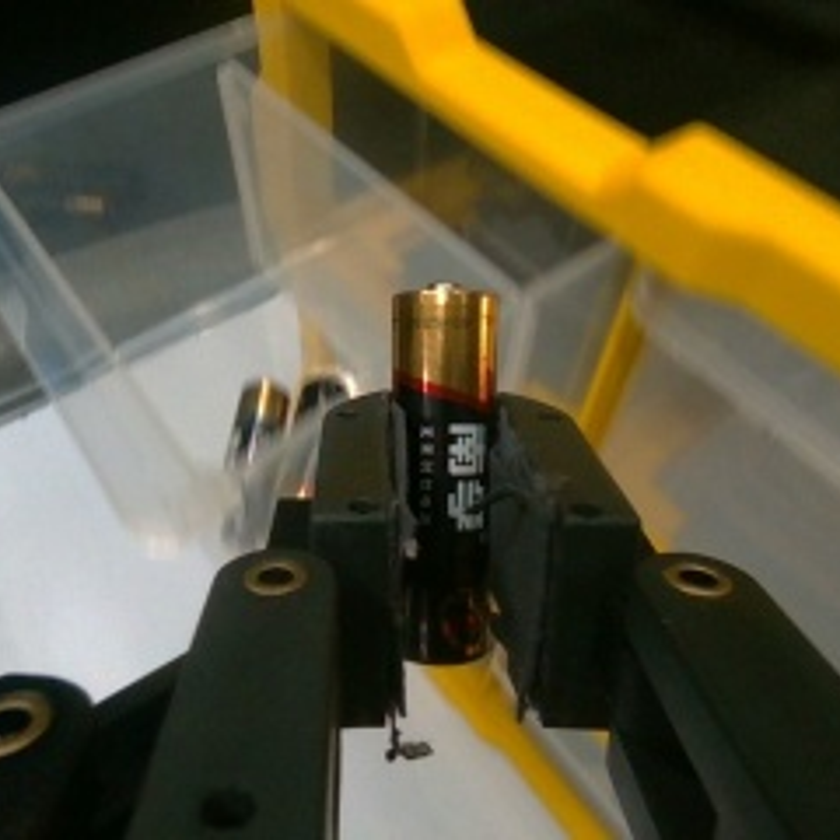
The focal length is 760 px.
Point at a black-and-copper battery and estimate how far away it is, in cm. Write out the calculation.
Location: (446, 313)
Edge pixels: (444, 285), (444, 663)
Span in pixels = 663 - 285 = 378 px
Actual span ≈ 4.7 cm
Depth = focal length × actual span / span in pixels = 760 × 4.7 / 378 = 9.4 cm
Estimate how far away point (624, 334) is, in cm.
16.5
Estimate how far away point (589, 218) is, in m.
0.14
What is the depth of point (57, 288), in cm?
14.1
